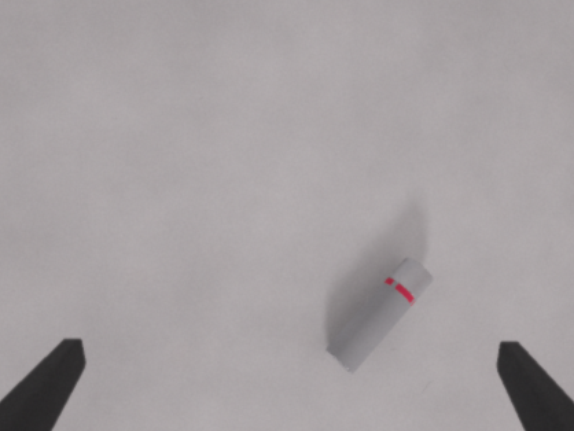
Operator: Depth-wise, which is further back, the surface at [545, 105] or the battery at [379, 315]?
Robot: The surface at [545, 105], it's more distant.
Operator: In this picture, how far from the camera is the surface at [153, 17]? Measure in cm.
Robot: Somewhere near 22.4 centimeters.
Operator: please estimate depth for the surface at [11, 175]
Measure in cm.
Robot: It's about 20.9 centimeters away.
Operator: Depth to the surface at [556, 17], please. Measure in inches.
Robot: Looks like 10.0 inches.
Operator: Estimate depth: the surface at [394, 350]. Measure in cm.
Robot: It's about 22.7 centimeters away.
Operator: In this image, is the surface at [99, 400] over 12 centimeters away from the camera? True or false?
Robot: true
